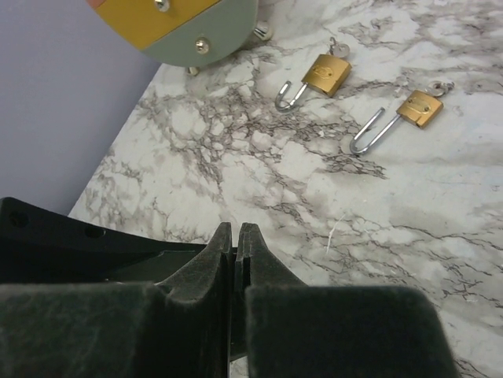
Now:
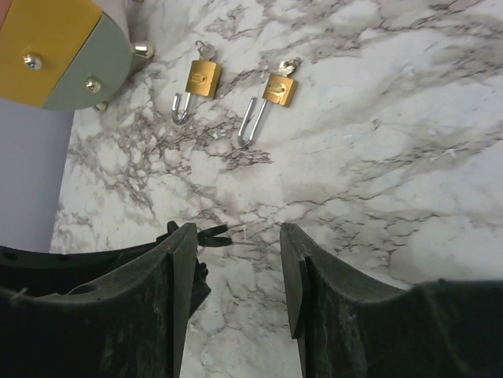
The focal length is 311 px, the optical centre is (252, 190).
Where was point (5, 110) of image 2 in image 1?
[98, 44]
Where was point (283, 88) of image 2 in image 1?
[427, 108]
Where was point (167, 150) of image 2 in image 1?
[256, 132]
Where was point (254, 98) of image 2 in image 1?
[383, 109]
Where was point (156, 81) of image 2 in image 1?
[264, 63]
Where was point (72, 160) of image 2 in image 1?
[140, 112]
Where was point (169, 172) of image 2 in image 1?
[253, 154]
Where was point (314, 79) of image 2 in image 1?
[464, 110]
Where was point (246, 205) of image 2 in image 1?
[339, 213]
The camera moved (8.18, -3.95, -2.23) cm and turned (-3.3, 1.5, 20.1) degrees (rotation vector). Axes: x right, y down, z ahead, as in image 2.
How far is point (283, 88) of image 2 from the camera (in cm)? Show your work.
Same point in image 1: (427, 108)
Lens distortion: small
With the camera's turn undone = (427, 108) rotated by (3.3, -1.5, -20.1) degrees = (378, 35)
Parallax in x = 378 − 283 = 95 px
Pixels from centre = 378 − 252 = 126 px
Depth = (focal length × move right − pixels from centre × move ahead) / parallax = (311 × 8.18 − 126 × (-2.23)) / 95 = (2543.98 − (-280.98)) / 95 = 2824.96 / 95 = 29.7 cm
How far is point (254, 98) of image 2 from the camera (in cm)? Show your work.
Same point in image 1: (383, 109)
Lens distortion: small
With the camera's turn undone = (383, 109) rotated by (3.3, -1.5, -20.1) degrees = (337, 51)
Parallax in x = 337 − 254 = 83 px
Pixels from centre = 337 − 252 = 85 px
Depth = (focal length × move right − pixels from centre × move ahead) / parallax = (311 × 8.18 − 85 × (-2.23)) / 83 = (2543.98 − (-189.55)) / 83 = 2733.53 / 83 = 32.9 cm
